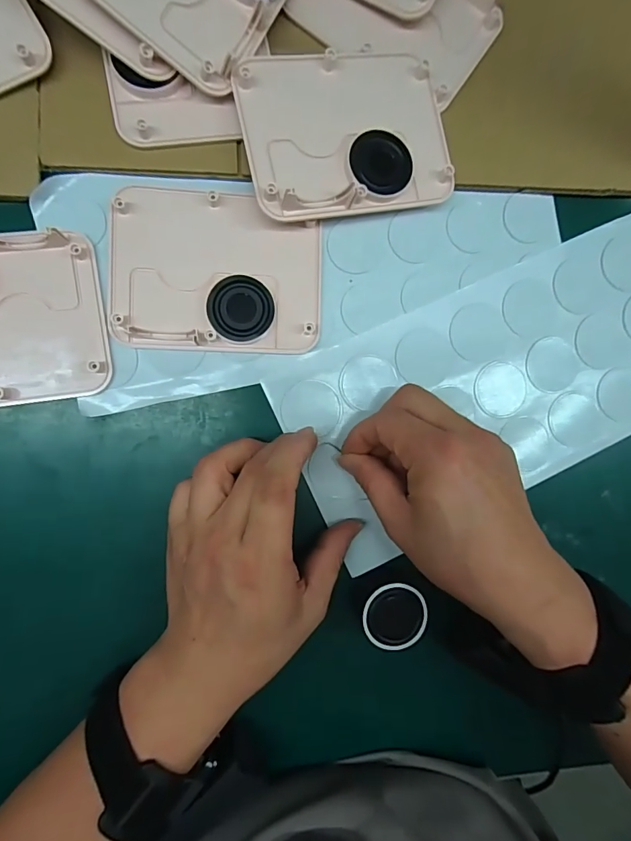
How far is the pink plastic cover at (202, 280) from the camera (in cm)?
26.8
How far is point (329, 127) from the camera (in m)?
0.26
